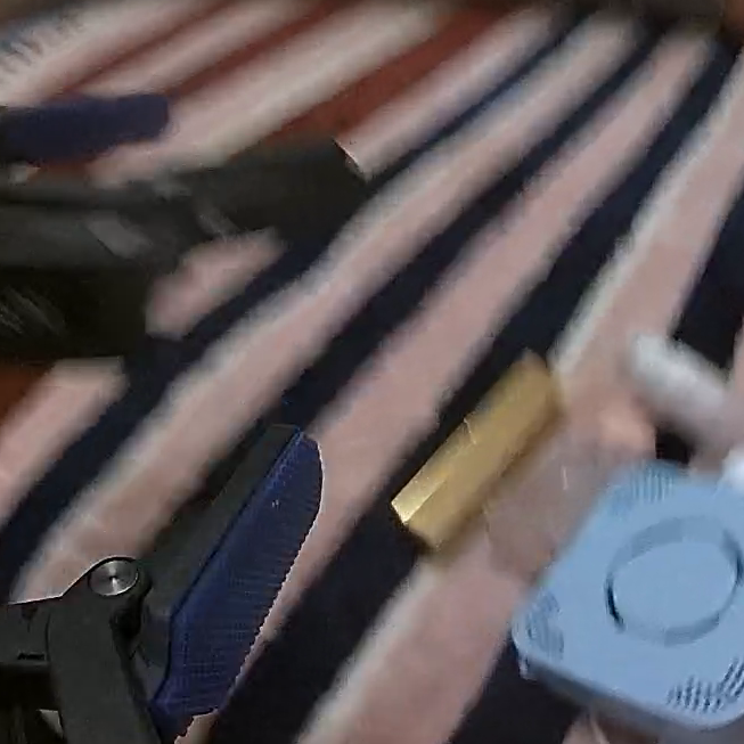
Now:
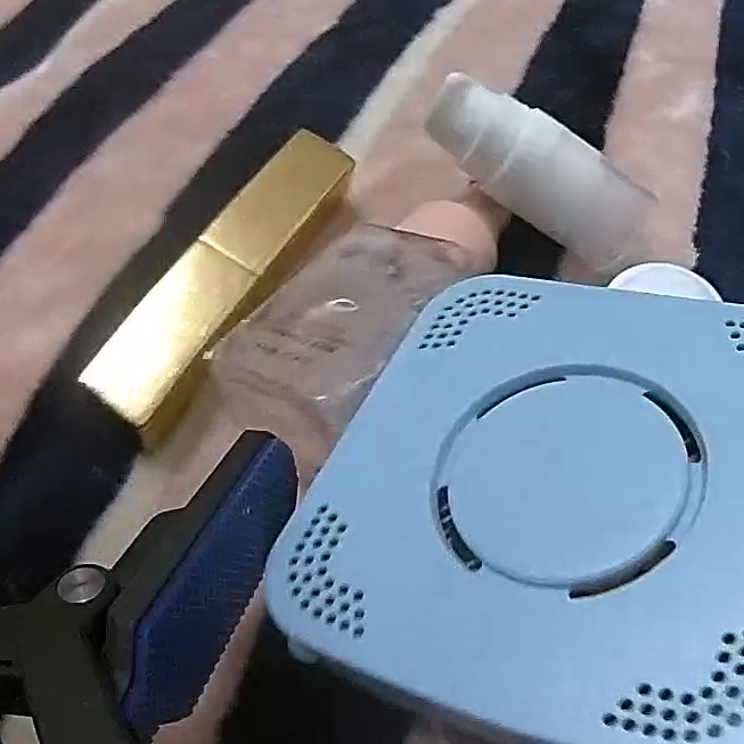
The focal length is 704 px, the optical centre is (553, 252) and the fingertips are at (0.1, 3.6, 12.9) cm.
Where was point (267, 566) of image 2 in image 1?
[514, 620]
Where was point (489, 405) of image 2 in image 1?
[640, 543]
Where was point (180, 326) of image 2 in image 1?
[459, 484]
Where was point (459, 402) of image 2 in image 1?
[623, 539]
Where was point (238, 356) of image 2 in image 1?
[499, 506]
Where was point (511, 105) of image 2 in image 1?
[668, 351]
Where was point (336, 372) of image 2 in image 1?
[559, 519]
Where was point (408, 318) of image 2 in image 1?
[600, 490]
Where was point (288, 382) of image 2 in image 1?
[531, 524]
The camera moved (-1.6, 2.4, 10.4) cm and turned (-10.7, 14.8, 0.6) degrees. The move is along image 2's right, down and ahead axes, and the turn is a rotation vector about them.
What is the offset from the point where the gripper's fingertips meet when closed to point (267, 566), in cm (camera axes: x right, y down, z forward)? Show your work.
Same point in image 1: (514, 620)
Lens distortion: too large to triangulate
Depth ≈ 9.7 cm
Right of the camera ≈ -4.5 cm
Down from the camera ≈ 5.0 cm
Offset = (right, down, depth) − fingertips = (-4.5, 5.0, 9.7) − (0.1, 3.6, 12.9) = (-4.6, 1.4, -3.2) cm
Between the fingers? maybe
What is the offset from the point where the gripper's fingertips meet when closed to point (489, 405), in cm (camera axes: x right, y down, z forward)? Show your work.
Same point in image 1: (640, 543)
Lens distortion: too large to triangulate
Depth ≈ 11.4 cm
Right of the camera = (x − centre x) × depth ÷ focal length = (489 − 553) × 11.4 ÷ 704 = -1.0 cm
Down from the camera = (y − centre y) × depth ÷ focal length = (405 − 252) × 11.4 ÷ 704 = 2.5 cm
Offset = (right, down, depth) − fingertips = (-1.0, 2.5, 11.4) − (0.1, 3.6, 12.9) = (-1.1, -1.1, -1.5) cm
Between the fingers? maybe
